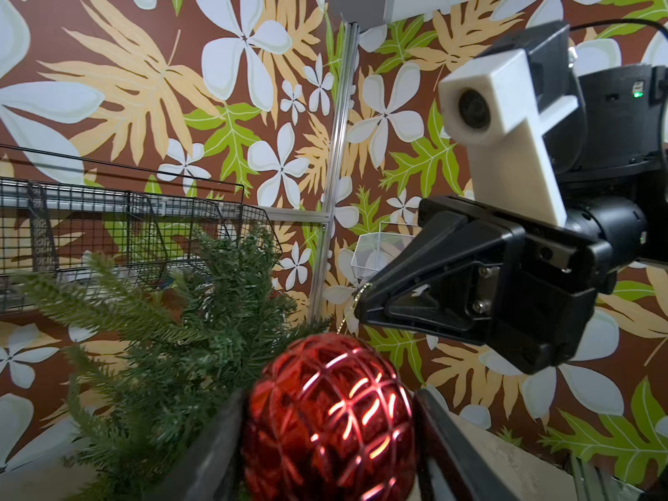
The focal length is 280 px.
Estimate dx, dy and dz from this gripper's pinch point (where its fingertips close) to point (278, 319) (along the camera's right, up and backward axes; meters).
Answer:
(-0.047, -0.006, -0.144)

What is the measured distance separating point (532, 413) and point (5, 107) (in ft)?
3.507

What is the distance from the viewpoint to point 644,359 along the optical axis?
546 millimetres

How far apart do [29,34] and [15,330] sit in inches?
14.90

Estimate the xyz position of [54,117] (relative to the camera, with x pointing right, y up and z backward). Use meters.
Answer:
(-0.389, 0.173, -0.385)

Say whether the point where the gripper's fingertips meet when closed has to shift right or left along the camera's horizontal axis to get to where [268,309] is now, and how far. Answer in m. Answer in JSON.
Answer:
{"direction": "left", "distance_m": 0.056}

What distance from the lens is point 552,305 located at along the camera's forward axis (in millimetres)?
134

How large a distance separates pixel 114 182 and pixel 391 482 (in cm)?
56.5

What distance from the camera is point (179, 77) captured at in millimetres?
502

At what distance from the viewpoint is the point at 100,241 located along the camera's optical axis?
18.14 inches

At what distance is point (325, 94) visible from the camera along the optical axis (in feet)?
2.756

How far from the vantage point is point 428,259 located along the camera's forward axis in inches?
5.72

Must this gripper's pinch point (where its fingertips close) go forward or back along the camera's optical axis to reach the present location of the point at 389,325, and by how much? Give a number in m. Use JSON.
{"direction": "forward", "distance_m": 0.055}

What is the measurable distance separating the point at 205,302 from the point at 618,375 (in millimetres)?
781

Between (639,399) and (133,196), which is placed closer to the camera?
(133,196)

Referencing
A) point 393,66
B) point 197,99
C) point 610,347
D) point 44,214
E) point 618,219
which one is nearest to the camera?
point 618,219

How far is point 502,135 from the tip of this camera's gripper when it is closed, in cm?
12.4

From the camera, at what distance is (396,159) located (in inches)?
31.99

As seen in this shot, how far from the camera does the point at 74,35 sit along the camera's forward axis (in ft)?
1.254

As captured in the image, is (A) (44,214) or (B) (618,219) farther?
(A) (44,214)

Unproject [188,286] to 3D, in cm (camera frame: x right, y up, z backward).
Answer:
(-12.3, -2.9, -23.7)

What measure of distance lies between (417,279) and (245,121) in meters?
0.616

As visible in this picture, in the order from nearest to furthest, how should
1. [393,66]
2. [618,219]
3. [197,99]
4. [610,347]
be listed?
[618,219]
[197,99]
[610,347]
[393,66]

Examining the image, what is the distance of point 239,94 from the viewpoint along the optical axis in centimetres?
60.5

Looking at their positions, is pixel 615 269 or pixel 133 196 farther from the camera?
pixel 133 196

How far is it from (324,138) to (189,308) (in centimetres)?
75.2

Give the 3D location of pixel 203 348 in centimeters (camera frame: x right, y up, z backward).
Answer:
(-10.1, -7.2, -21.8)
